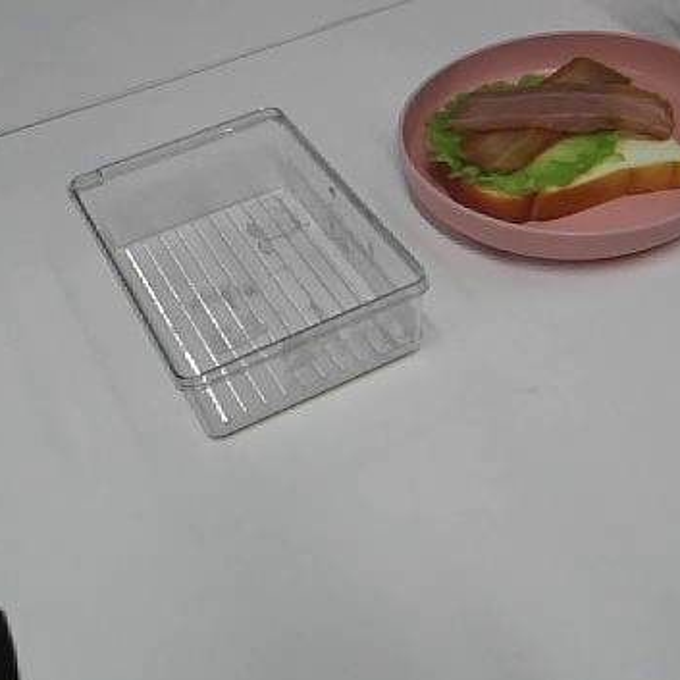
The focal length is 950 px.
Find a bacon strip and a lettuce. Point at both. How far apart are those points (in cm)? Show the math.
Bacon strip: at (549, 106), depth ≈ 57.1 cm
Lettuce: at (575, 153), depth ≈ 55.3 cm
Gap in the image plane ≈ 3.4 cm
Depth gap = 57.1 − 55.3 = 1.8 cm
Straight-line distance = √(gap in the image plane² + depth gap²) = √(3.4² + 1.8²) = 3.8 cm
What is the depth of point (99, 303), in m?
0.55
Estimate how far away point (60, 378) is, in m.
0.51
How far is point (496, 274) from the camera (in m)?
0.53
